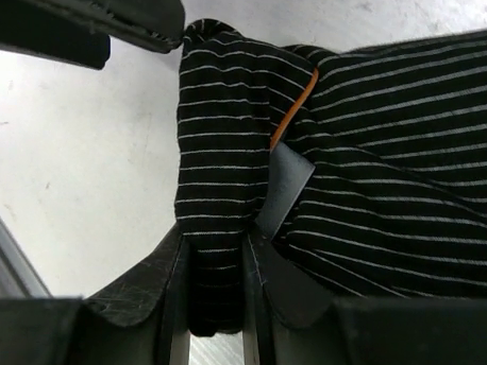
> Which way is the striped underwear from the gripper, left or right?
Right
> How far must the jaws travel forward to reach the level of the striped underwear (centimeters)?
0.7cm
